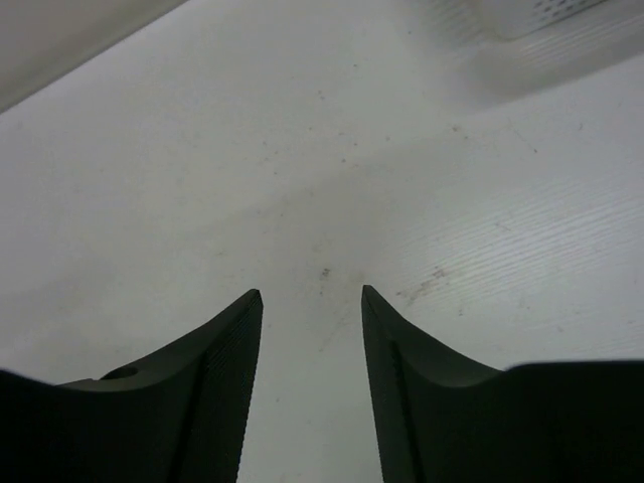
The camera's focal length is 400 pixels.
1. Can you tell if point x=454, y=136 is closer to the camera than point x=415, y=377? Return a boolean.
False
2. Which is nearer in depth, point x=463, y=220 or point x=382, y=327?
point x=382, y=327
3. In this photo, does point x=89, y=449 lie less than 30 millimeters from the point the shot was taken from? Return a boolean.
False
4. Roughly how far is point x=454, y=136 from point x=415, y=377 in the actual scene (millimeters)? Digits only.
312
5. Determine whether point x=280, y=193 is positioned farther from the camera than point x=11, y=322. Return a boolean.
False
